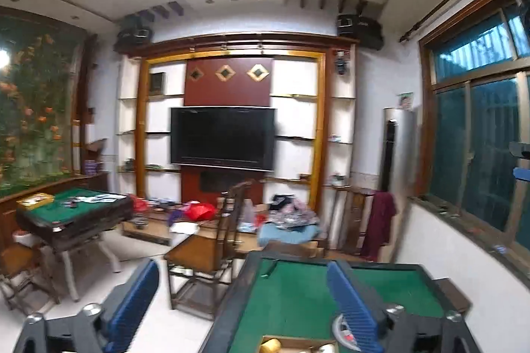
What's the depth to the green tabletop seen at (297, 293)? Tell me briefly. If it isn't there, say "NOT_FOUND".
About 31.3 inches from the camera.
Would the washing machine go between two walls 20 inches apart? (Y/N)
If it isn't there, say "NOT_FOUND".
NOT_FOUND
